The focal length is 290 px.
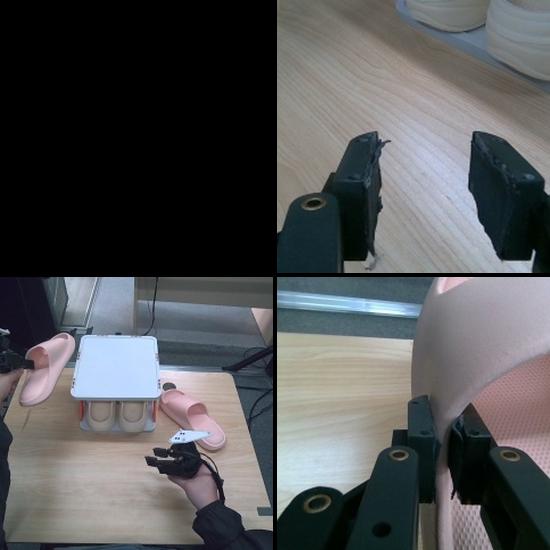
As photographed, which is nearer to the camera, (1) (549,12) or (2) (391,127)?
(1) (549,12)

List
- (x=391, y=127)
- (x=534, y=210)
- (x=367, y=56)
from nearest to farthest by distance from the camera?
1. (x=534, y=210)
2. (x=391, y=127)
3. (x=367, y=56)

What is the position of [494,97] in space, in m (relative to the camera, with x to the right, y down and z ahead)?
(0.063, -0.031, 0.230)

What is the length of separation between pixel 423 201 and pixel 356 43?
0.20 m

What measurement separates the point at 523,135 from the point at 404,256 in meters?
0.11

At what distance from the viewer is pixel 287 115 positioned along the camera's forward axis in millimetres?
272

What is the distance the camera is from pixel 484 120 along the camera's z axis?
21.9cm

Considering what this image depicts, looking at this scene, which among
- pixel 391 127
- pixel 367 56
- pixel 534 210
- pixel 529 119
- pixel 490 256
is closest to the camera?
pixel 534 210

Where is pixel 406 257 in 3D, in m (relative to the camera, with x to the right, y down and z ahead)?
(-0.005, 0.074, 0.176)

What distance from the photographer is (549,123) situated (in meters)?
0.21

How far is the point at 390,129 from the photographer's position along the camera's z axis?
234mm

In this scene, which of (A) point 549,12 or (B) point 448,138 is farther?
(B) point 448,138

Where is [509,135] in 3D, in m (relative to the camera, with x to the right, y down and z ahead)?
(0.067, 0.000, 0.208)

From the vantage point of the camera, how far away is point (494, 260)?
0.17 metres

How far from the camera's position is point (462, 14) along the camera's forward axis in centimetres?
24.6

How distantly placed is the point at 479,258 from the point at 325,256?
13.4 cm

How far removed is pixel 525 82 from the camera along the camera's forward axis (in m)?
0.23

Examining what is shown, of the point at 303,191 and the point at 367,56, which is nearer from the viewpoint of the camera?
the point at 303,191

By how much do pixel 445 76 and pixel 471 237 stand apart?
138mm

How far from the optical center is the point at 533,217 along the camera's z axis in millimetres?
76

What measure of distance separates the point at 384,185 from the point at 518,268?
0.10m

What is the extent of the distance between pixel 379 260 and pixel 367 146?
0.11 meters

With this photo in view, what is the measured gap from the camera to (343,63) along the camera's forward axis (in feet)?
0.97
